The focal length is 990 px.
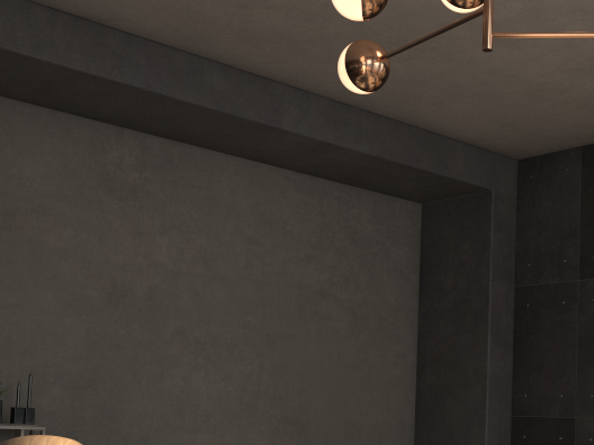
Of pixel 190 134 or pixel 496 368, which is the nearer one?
pixel 190 134

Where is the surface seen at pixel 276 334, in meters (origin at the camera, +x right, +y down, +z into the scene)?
(-0.15, 0.81, 7.16)

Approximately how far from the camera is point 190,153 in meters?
6.88

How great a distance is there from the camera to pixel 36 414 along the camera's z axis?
588 cm

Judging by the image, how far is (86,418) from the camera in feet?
20.0

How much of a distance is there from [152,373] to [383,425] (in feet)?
7.12

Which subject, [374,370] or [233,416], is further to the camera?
[374,370]

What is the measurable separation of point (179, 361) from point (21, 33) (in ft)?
7.73

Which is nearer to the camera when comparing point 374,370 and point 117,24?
point 117,24

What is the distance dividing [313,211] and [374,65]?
3956 millimetres

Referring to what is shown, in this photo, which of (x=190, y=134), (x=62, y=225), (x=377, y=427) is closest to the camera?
(x=62, y=225)

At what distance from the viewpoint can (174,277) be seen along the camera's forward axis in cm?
666

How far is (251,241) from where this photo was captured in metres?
7.12

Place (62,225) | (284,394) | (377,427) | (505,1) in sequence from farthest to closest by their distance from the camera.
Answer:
(377,427) > (284,394) > (62,225) > (505,1)

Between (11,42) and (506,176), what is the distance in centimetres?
410

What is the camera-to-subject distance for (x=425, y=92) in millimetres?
6584

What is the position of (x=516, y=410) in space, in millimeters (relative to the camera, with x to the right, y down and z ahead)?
(1706, 1455, 7586)

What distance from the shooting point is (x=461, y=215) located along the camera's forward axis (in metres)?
7.98

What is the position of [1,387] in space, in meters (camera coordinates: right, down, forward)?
(-1.74, 0.97, 5.77)

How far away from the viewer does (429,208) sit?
8264mm

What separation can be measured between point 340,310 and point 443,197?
1.31 meters

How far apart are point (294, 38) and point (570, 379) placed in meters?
3.34

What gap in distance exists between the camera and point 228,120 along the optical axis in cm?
633
